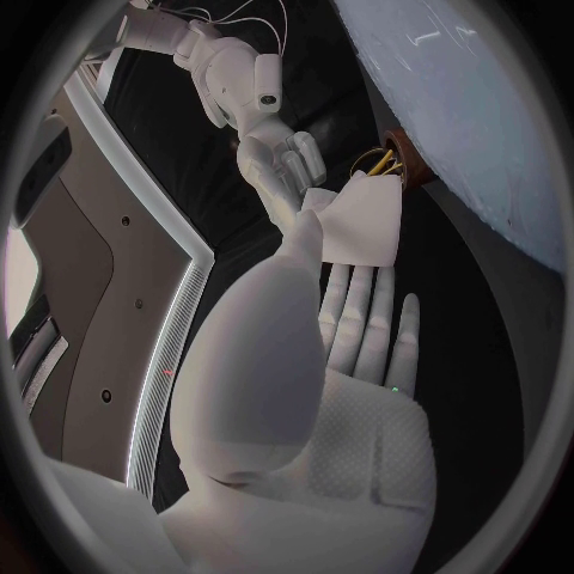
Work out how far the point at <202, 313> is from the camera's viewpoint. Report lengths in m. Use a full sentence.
Seen from the camera, the point at <202, 313> lies at a depth of 1.214 metres.
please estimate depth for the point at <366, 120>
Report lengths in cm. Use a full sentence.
The range from the camera to the point at <366, 120> is 73.0 centimetres.
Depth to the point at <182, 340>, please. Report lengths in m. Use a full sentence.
In camera coordinates, the point at <182, 340> has a depth of 1.132 metres.
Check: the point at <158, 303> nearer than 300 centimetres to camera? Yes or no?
yes
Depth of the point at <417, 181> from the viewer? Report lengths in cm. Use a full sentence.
In this image, the depth of the point at <417, 181> is roughly 18.0 centimetres.
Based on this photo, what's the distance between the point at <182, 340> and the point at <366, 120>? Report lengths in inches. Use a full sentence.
The distance separating the point at <182, 340> and the point at <366, 120> is roughly 72.8 inches.
